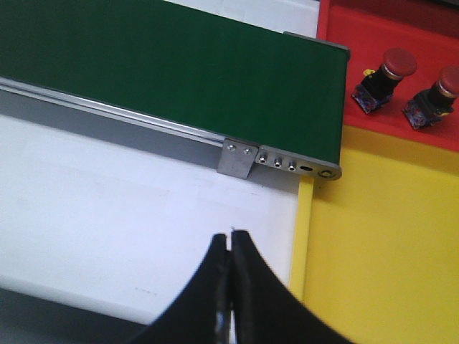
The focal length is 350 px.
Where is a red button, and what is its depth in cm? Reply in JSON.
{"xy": [399, 60], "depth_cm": 38.7}
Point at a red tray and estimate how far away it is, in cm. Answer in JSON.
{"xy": [370, 26], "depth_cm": 52.8}
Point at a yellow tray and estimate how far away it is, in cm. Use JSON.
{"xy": [375, 270], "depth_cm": 35.4}
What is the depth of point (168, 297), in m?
0.318
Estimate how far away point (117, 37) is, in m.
0.359
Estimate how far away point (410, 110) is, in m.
0.443
